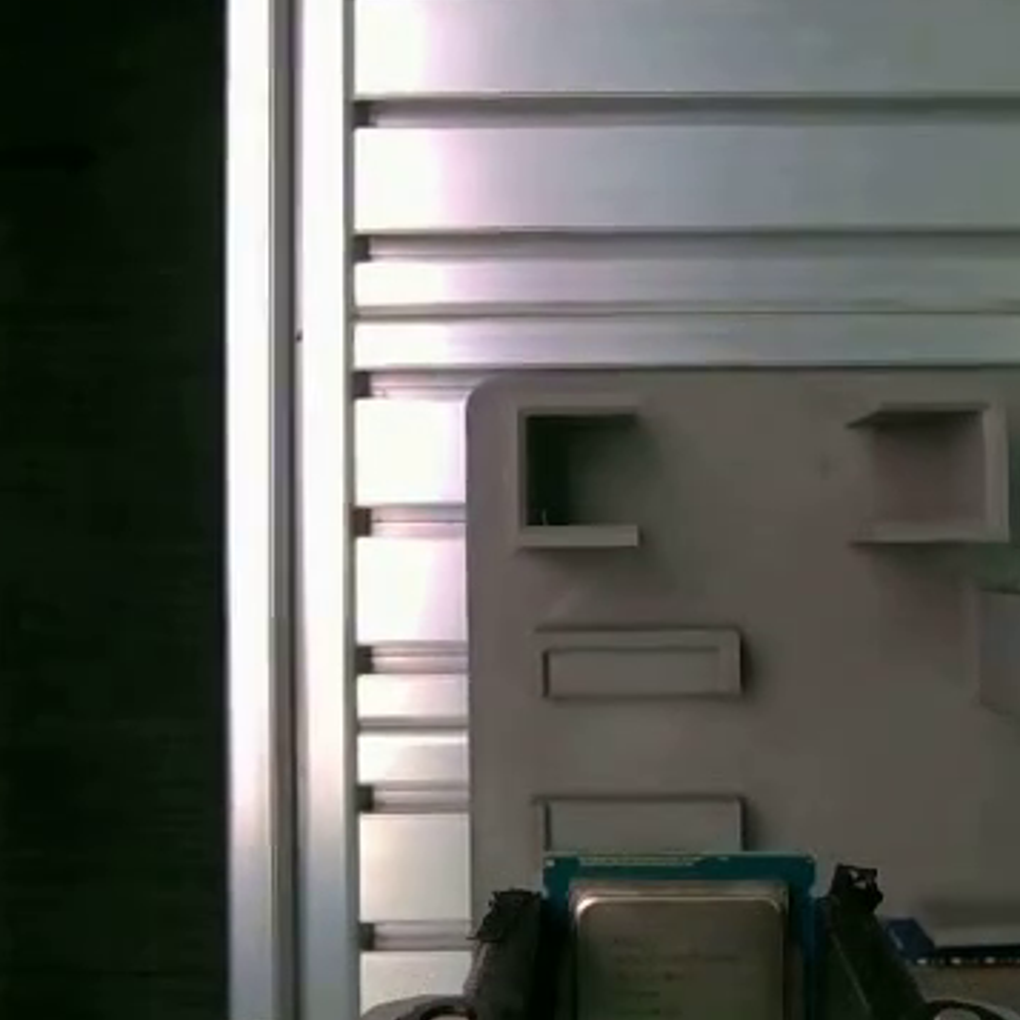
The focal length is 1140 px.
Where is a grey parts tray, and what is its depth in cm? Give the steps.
Pixel: (732, 567)
Opposite edges: (917, 372), (917, 904)
Size in the image = 904 - 372 = 532 px
Physical size ~ 15.2 cm
Depth = focal length * physical size / size in the image = 1140 * 15.2 / 532 = 32.6 cm
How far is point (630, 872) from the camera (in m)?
0.15
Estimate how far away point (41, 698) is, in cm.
117.0
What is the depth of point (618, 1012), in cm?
15.1
